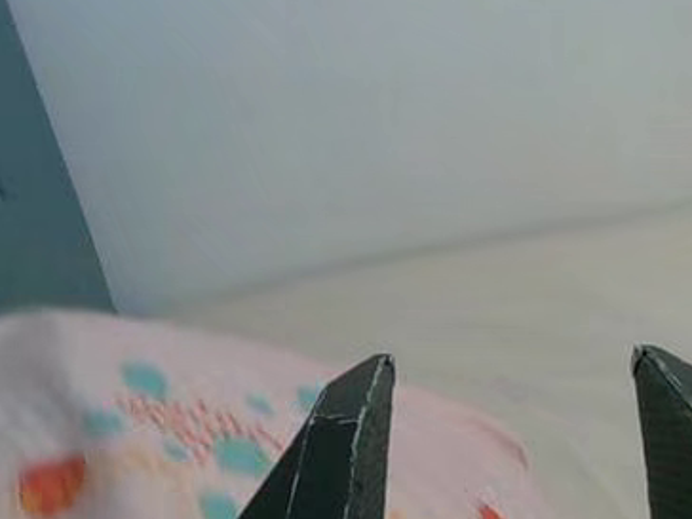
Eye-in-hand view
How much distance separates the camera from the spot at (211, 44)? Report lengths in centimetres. roughly 85.1 centimetres
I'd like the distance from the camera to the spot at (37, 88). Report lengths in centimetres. roughly 84.1 centimetres
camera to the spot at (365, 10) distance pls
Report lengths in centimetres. roughly 86.0 centimetres
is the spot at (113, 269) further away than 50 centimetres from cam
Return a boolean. true
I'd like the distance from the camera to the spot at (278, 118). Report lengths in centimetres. roughly 88.7 centimetres
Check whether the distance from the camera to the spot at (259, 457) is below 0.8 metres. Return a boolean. true
